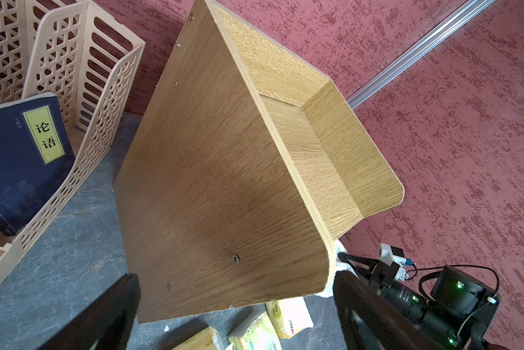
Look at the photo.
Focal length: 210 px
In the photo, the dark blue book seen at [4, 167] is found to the left of the gripper.
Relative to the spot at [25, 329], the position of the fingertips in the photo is higher.
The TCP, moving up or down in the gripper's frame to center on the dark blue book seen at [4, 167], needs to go 4 centimetres down.
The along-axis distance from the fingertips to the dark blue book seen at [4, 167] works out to 19 centimetres.
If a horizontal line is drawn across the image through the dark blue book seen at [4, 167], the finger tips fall below it.
